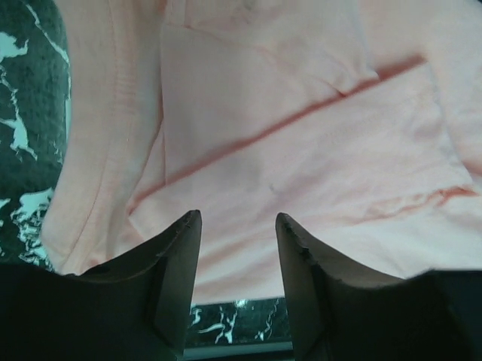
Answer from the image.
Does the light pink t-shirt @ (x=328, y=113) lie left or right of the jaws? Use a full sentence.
Compared with the jaws, the light pink t-shirt @ (x=328, y=113) is off to the right.
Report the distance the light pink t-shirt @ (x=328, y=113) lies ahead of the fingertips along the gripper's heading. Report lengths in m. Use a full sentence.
Counting only the direction the gripper points, the light pink t-shirt @ (x=328, y=113) is ahead of the jaw tips by 0.061 meters.
